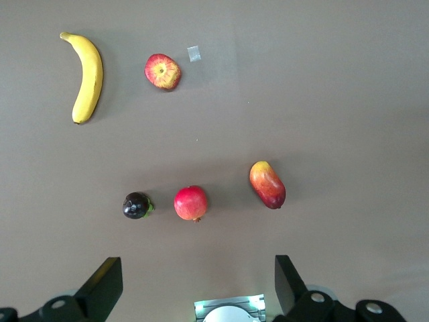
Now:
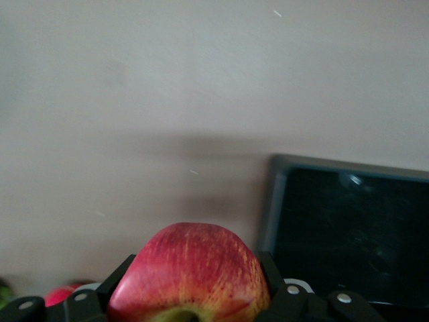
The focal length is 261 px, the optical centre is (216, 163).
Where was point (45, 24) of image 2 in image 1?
[153, 32]
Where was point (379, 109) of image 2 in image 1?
[349, 41]
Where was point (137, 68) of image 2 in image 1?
[206, 46]
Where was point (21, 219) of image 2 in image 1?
[150, 151]
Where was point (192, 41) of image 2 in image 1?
[234, 24]
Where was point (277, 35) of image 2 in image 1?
[282, 11]
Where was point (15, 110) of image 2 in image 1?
[141, 85]
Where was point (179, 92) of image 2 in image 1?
[232, 55]
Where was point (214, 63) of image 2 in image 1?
[249, 34]
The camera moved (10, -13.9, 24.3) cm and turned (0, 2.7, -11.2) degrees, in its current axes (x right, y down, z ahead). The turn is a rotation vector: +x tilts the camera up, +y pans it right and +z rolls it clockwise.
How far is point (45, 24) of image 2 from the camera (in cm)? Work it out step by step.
Match in image 1: (153, 32)
Lens distortion: small
With the camera's turn undone = (153, 32) rotated by (0, -2.7, 11.2) degrees = (167, 20)
Disparity in x = 167 - 45 = 122 px
Pixels from centre = 167 - 216 = -49 px
Depth = (focal length × move right - pixels from centre × move ahead) / disparity = (261 × 10 - (-49) × 24.3) / 122 = (2610 - (-1190.7)) / 122 = 3800.7 / 122 = 31.2 cm
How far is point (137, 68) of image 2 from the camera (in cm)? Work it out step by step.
Match in image 1: (206, 46)
Lens distortion: small
With the camera's turn undone = (206, 46) rotated by (0, -2.7, 11.2) degrees = (217, 45)
Disparity in x = 217 - 137 = 80 px
Pixels from centre = 217 - 216 = 1 px
Depth = (focal length × move right - pixels from centre × move ahead) / disparity = (261 × 10 - 1 × 24.3) / 80 = (2610 - 24.3) / 80 = 2585.7 / 80 = 32.3 cm
